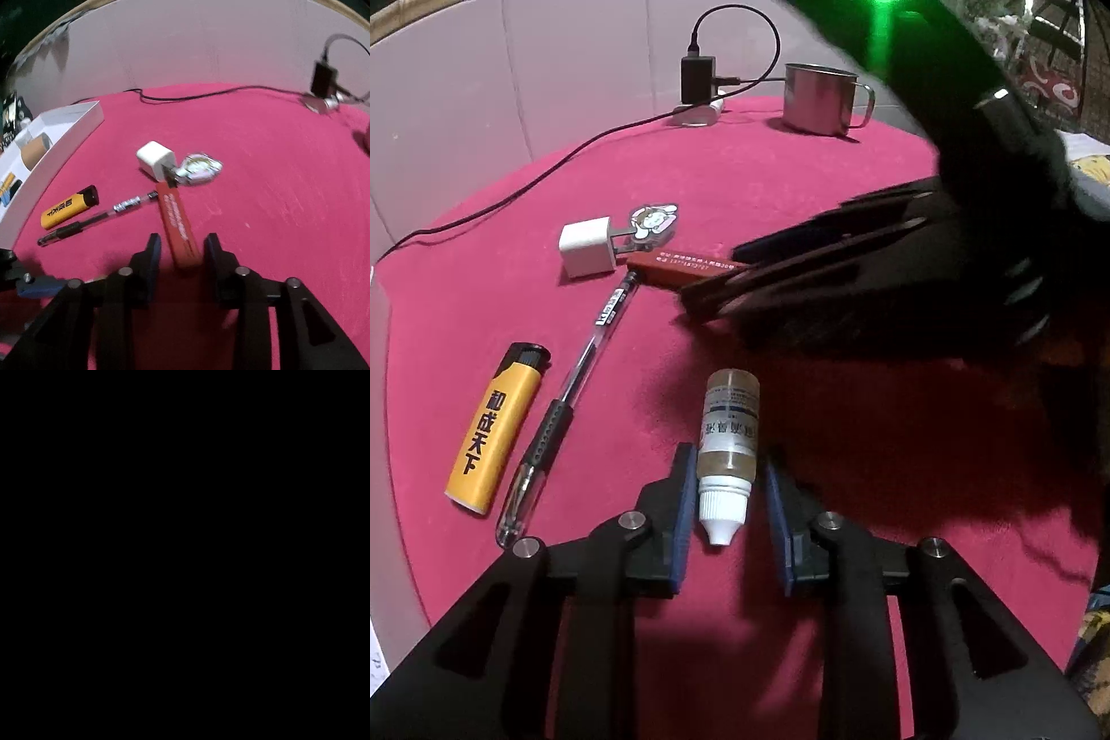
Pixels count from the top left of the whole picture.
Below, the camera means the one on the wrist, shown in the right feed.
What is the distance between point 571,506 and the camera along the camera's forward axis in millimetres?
111

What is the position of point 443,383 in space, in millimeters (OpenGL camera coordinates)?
(-157, -7, -136)

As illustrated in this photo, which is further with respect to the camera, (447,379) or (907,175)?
(907,175)

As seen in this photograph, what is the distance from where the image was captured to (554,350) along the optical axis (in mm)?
152

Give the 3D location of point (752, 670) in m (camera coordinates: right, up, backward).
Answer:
(0.005, -0.096, -0.082)

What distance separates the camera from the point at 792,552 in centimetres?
7.2

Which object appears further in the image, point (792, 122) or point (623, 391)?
point (792, 122)

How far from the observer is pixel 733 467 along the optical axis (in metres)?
0.105

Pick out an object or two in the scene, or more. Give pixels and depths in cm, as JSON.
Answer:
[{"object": "dropper bottle", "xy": [727, 450], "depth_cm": 10.8}, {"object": "worktop", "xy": [789, 188], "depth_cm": 25.3}]

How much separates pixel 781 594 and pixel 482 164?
0.459 m

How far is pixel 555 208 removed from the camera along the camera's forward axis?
23.5cm

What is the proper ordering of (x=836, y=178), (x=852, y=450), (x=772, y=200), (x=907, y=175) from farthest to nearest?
1. (x=907, y=175)
2. (x=836, y=178)
3. (x=772, y=200)
4. (x=852, y=450)

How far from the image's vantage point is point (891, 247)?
2.91 inches

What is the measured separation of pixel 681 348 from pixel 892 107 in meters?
1.361

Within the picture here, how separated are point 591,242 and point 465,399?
0.105 metres

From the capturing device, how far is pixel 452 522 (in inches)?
3.88

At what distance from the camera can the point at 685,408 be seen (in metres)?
0.137
